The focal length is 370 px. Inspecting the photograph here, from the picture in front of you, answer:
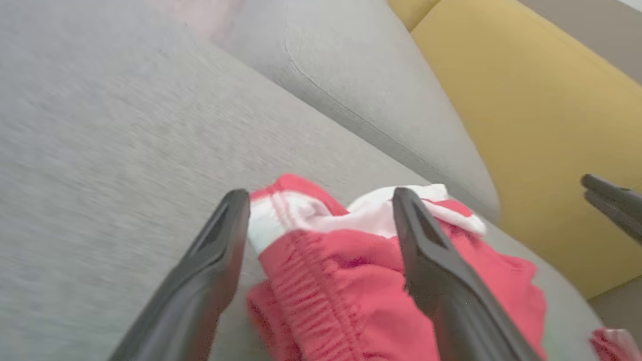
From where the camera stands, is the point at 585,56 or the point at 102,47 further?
the point at 585,56

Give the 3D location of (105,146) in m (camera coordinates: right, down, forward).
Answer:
(-0.096, -0.015, 0.162)

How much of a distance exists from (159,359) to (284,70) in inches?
19.12

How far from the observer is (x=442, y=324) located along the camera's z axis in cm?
7.7

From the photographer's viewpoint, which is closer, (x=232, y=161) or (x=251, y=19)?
(x=232, y=161)

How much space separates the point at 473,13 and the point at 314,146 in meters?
1.22

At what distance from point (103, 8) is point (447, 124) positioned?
63.2cm

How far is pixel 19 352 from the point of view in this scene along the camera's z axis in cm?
10.2

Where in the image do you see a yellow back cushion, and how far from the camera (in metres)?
(551, 94), 0.833 metres

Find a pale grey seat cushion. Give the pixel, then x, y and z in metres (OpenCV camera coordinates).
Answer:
(349,48), at (0.048, -0.226, 0.623)

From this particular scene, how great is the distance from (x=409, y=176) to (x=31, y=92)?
13.05 inches

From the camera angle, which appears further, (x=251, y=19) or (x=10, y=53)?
(x=251, y=19)

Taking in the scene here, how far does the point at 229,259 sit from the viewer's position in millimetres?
84

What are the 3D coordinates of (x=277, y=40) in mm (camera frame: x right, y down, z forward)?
(-65, -209, 541)

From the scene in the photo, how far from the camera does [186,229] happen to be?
163 mm

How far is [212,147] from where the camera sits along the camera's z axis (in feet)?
0.68

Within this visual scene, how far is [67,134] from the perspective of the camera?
0.15 m

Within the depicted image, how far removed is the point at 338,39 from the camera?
24.59 inches

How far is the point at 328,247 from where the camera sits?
12.7cm
